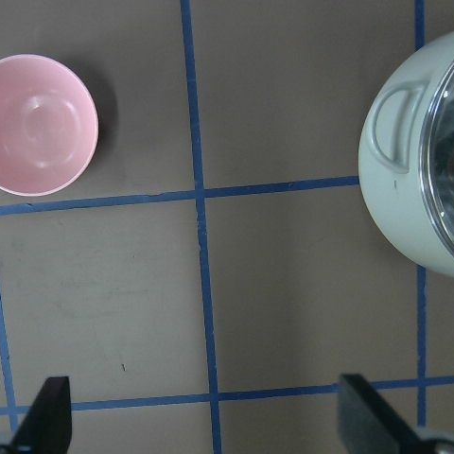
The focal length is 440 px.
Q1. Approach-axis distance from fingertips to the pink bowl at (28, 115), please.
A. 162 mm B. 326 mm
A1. B

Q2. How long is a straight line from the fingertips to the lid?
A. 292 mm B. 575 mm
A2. A

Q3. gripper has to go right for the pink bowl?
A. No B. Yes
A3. A

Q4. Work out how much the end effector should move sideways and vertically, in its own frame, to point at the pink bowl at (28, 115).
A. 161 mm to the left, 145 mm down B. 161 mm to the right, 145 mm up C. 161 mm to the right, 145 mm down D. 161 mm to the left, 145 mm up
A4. D

